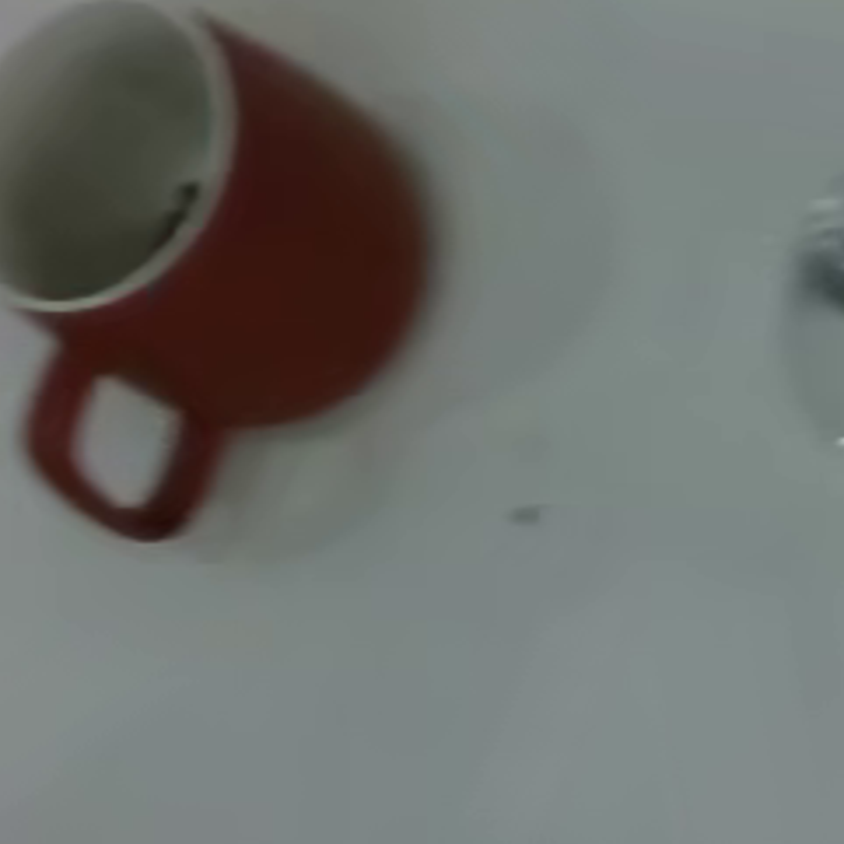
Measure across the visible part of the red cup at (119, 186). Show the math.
Real size ≈ 10.9 cm
Opposite edges: (12, 49), (302, 418)
Size in pixels = √((302 − 12)² + (418 − 49)²) = 469 px
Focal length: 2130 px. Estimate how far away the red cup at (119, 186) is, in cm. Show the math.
Depth = focal length × real size / size in pixels = 2130 × 10.9 / 469 = 49.5 cm
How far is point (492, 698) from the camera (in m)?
0.516
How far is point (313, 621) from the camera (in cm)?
54.1
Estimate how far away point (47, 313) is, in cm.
48.1
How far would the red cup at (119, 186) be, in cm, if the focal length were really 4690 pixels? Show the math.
Depth = focal length × real size / size in pixels = 4690 × 10.9 / 469 = 109.0 cm
